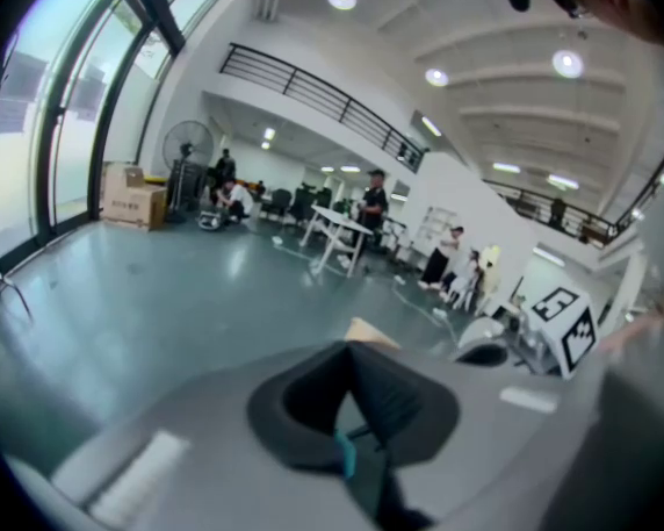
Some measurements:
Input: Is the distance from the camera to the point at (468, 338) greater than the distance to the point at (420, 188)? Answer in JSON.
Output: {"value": false}
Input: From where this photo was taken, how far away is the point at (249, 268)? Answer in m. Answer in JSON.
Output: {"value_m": 1.75}
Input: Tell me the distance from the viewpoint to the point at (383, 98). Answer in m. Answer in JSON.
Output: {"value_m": 3.41}
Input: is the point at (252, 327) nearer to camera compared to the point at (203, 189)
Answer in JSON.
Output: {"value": true}
